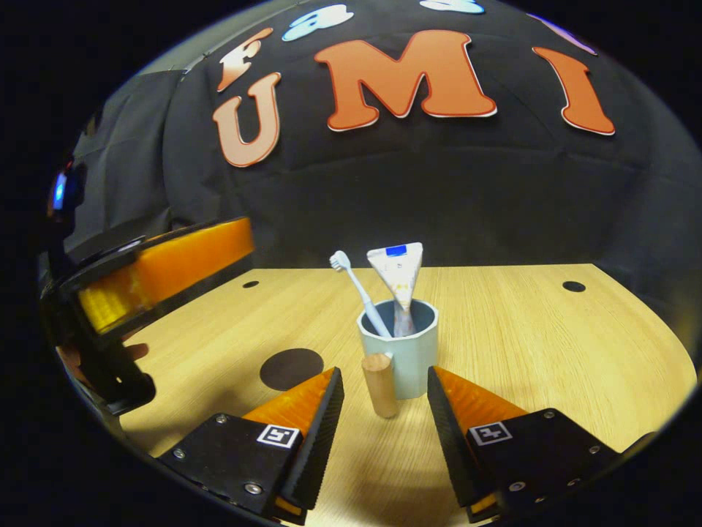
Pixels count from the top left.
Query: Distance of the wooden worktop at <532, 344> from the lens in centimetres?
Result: That's 22.1 centimeters.
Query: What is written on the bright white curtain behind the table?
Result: The curtain behind the table is not white but black, and large letters including U, M and I are displayed on it.
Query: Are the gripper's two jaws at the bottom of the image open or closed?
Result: The two jaws are open, with a gap between them.
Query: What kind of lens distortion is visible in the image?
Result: Strong fisheye distortion
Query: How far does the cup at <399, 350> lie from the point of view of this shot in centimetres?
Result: Roughly 17.1 centimeters from the viewpoint.
